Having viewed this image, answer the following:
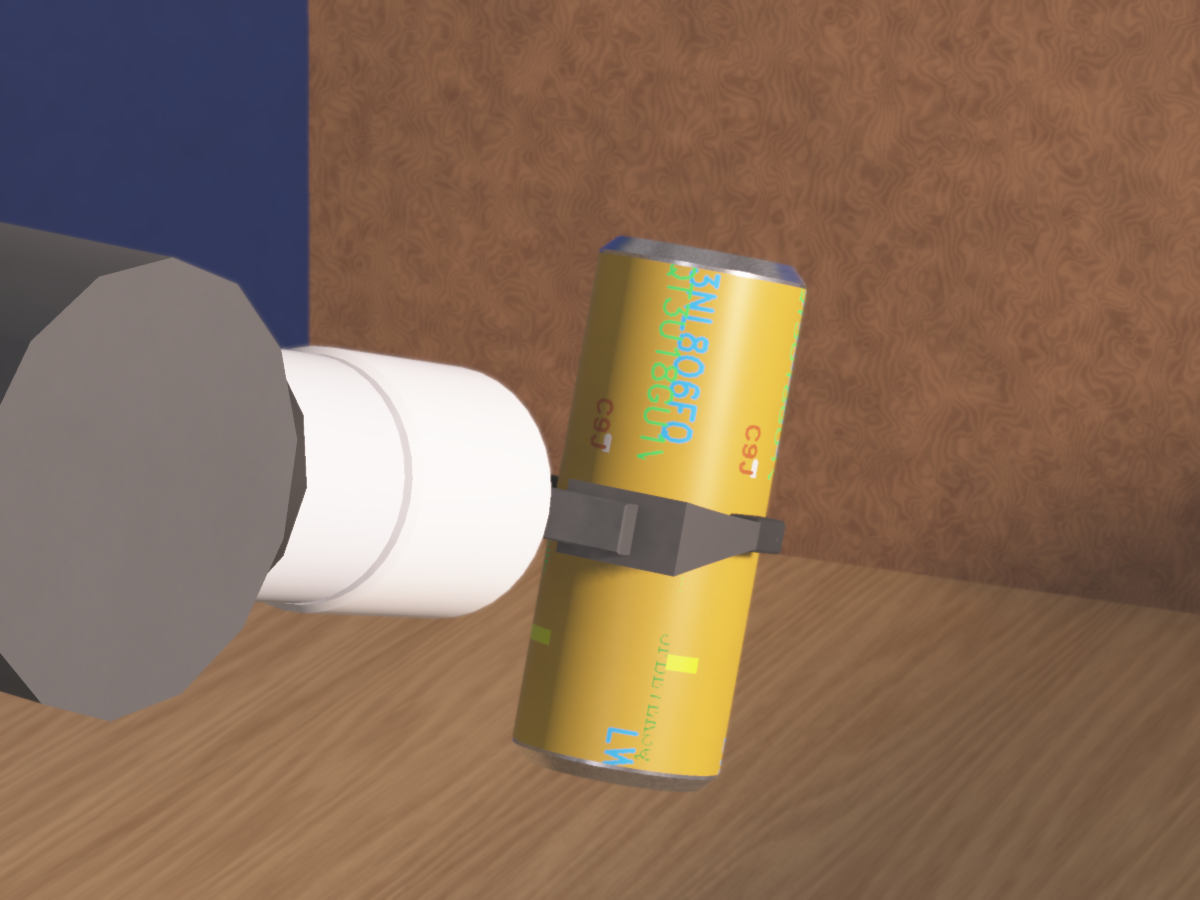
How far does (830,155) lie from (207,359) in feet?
4.738

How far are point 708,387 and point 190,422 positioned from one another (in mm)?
265

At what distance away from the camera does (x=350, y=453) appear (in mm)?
819

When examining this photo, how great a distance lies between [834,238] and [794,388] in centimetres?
9.0

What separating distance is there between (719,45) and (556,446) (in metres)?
0.258

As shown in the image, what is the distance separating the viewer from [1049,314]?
212.4 cm

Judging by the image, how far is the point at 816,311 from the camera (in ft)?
7.144

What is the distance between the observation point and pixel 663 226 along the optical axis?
7.223 feet

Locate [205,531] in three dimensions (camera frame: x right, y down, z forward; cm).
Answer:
(-7.3, 1.5, 73.6)

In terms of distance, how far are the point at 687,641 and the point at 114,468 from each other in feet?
0.945

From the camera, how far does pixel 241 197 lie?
4.031m

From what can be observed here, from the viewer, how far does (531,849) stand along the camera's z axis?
1.786 meters

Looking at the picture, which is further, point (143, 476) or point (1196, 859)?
point (1196, 859)

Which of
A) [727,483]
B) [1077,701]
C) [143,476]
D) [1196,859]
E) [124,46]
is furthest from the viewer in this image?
[124,46]

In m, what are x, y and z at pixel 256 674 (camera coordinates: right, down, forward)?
(-0.175, 0.114, 2.011)

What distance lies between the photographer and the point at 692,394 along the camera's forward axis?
3.187 feet

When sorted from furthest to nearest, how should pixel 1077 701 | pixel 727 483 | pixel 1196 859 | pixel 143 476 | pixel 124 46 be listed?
pixel 124 46
pixel 1077 701
pixel 1196 859
pixel 727 483
pixel 143 476

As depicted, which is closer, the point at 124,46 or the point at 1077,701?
the point at 1077,701

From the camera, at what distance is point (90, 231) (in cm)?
409.3

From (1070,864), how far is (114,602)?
1114 millimetres

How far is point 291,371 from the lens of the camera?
32.11 inches

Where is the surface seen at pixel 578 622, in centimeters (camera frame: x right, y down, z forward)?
(-0.5, 4.3, 97.8)

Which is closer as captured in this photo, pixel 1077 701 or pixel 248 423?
pixel 248 423
